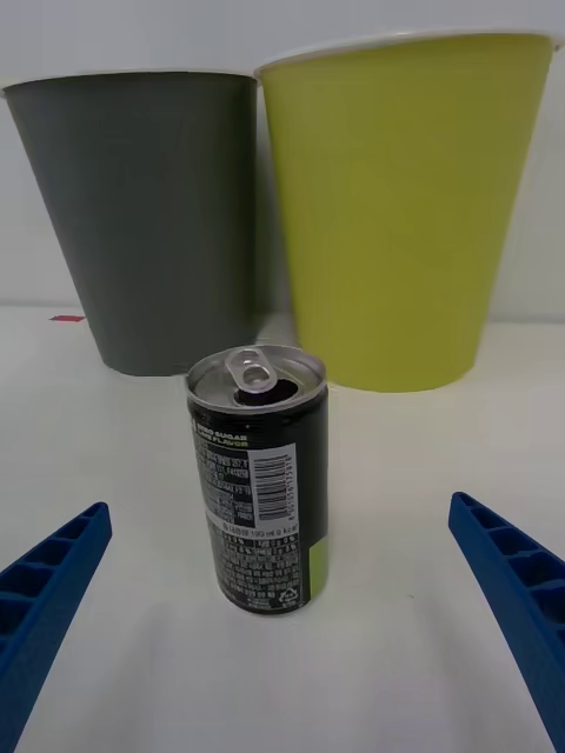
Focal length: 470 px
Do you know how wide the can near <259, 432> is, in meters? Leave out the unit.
0.047
